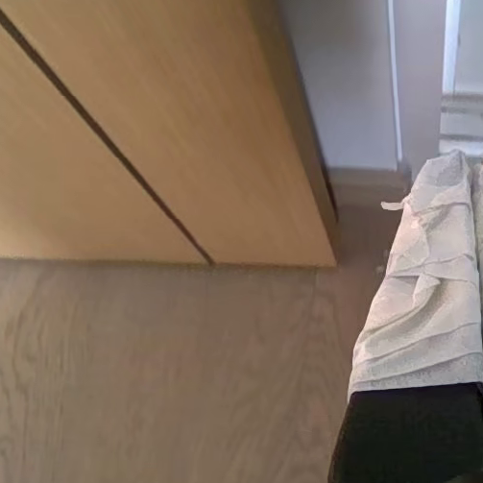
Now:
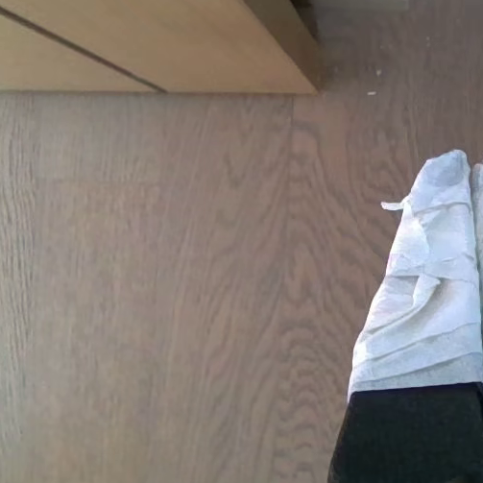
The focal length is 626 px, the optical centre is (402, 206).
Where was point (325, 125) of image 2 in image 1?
[340, 293]
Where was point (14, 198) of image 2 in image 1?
[70, 349]
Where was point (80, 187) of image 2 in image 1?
[128, 341]
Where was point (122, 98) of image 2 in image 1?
[176, 269]
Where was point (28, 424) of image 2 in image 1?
out of view
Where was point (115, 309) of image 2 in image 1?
[141, 452]
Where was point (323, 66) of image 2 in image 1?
[341, 247]
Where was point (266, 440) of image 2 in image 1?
out of view
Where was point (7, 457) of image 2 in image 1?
out of view
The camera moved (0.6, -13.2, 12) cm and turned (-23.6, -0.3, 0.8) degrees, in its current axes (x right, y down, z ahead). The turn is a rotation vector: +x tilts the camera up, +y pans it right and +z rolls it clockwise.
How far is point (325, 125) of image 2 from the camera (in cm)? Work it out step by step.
Same point in image 1: (340, 293)
Lens distortion: small
With the camera's turn undone = (340, 293) rotated by (23.6, 0.3, -0.8) degrees = (341, 31)
Disparity in y = 31 - 125 = -94 px
Pixels from centre = 31 - 206 = -175 px
Depth = (focal length × move down - pixels from centre × move ahead) / disparity = (626 × (-13.2) - (-175) × 12) / (-94) = (-8263.2 - (-2100)) / (-94) = -6163.2 / (-94) = 65.6 cm
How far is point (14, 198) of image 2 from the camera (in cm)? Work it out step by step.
Same point in image 1: (70, 349)
Lens distortion: small
With the camera's turn undone = (70, 349) rotated by (23.6, 0.3, -0.8) degrees = (77, 92)
Disparity in y = 92 - 198 = -106 px
Pixels from centre = 92 - 206 = -114 px
Depth = (focal length × move down - pixels from centre × move ahead) / disparity = (626 × (-13.2) - (-114) × 12) / (-106) = (-8263.2 - (-1368)) / (-106) = -6895.2 / (-106) = 65.0 cm
